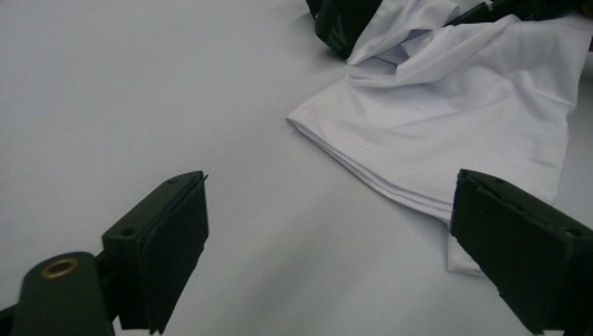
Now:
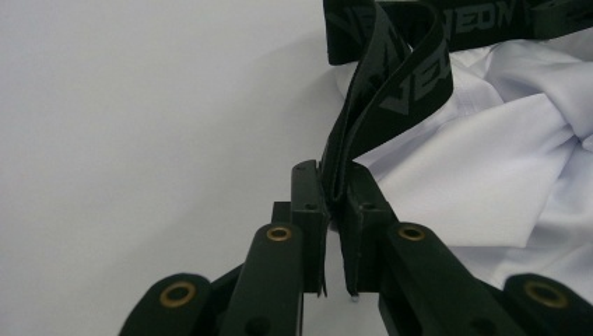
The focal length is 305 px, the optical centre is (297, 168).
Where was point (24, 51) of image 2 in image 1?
[40, 47]
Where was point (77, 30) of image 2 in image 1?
[82, 31]
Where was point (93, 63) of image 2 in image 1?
[95, 53]
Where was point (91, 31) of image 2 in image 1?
[94, 31]
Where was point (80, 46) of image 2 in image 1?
[85, 42]
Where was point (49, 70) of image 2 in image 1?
[61, 59]
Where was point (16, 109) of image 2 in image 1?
[35, 87]
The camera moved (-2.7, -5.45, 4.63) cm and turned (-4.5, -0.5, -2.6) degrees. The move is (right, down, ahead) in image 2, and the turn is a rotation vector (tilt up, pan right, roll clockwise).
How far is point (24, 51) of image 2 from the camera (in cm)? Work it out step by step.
Same point in image 1: (40, 47)
Lens distortion: small
Corrected for the turn = (40, 47) rotated by (4.5, 0.5, 2.6) degrees = (42, 7)
Shift in y = 7 - 51 = -44 px
Pixels from centre = 7 - 168 = -161 px
Depth = (focal length · move down - pixels from centre · move ahead) / shift = (305 · (-5.45) - (-161) · 4.63) / (-44) = (-1662.25 - (-745.43)) / (-44) = -916.82 / (-44) = 20.8 cm
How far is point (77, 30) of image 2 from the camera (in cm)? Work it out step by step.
Same point in image 1: (82, 31)
Lens distortion: small
Corrected for the turn = (82, 31) rotated by (4.5, 0.5, 2.6) degrees = (84, -8)
Shift in y = -8 - 30 = -38 px
Pixels from centre = -8 - 168 = -176 px
Depth = (focal length · move down - pixels from centre · move ahead) / shift = (305 · (-5.45) - (-176) · 4.63) / (-38) = (-1662.25 - (-814.88)) / (-38) = -847.37 / (-38) = 22.3 cm
